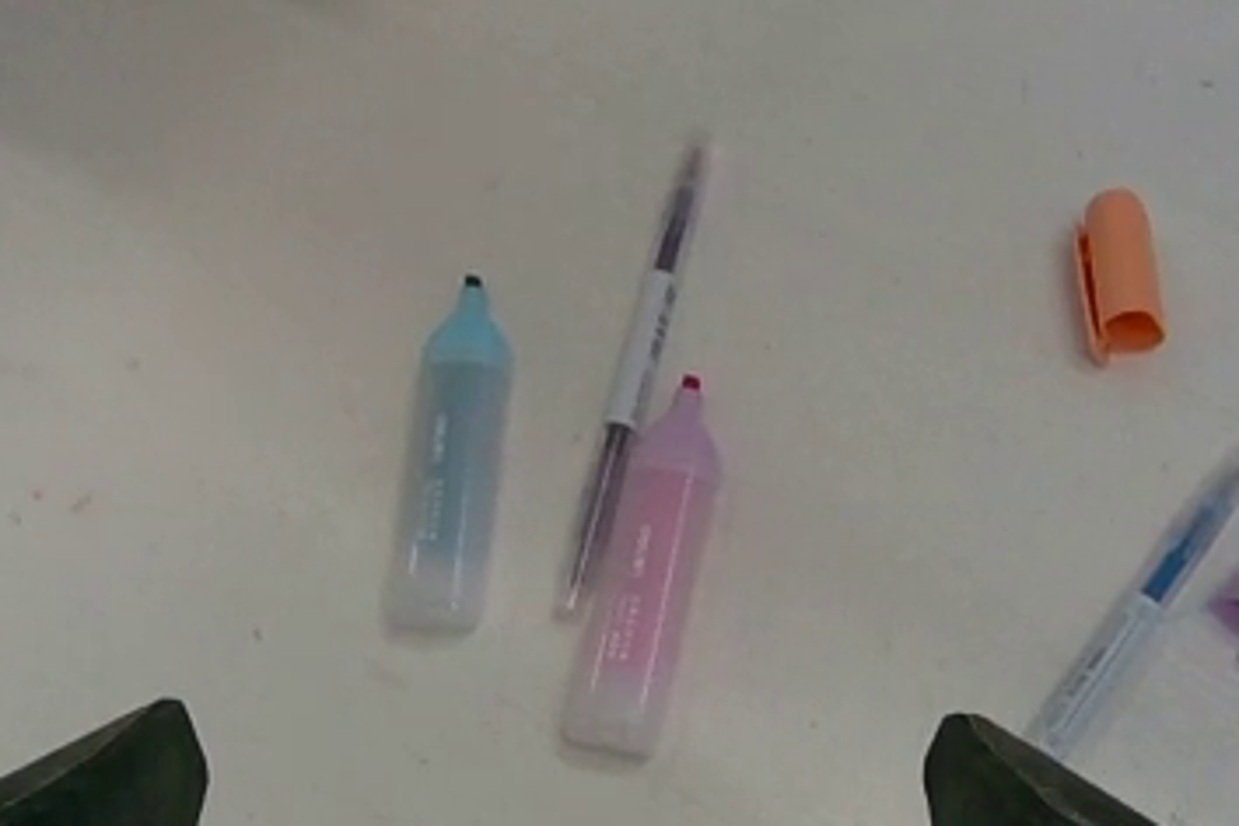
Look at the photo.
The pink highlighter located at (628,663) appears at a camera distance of 34.0 cm.
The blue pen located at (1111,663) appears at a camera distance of 33.6 cm.
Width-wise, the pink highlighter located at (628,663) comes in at 2.3 cm.
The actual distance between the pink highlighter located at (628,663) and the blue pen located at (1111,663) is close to 11.8 cm.
